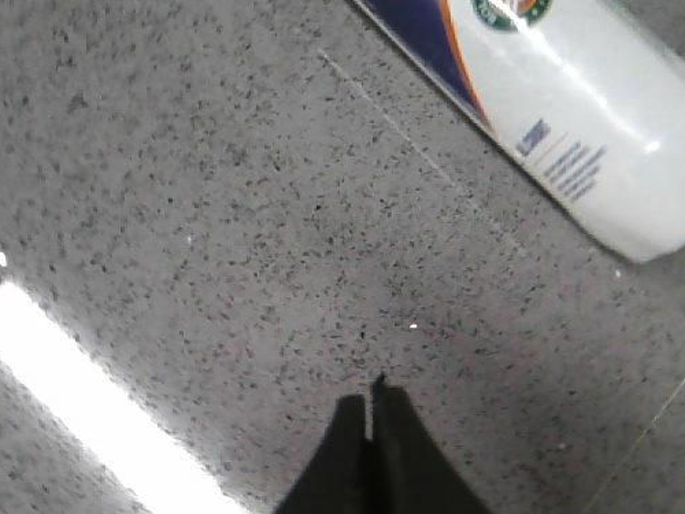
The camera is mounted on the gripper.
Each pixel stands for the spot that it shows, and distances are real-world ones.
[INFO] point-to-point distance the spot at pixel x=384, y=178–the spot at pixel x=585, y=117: 92 mm.
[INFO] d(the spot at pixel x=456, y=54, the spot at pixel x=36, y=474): 241 mm.
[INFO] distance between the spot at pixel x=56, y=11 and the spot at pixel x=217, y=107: 85 mm.
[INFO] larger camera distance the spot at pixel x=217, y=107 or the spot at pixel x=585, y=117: The spot at pixel x=217, y=107.
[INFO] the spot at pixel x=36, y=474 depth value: 276 mm.
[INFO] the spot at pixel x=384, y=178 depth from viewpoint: 312 mm.
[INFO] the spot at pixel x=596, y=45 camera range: 258 mm.
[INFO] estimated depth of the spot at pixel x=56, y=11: 317 mm.
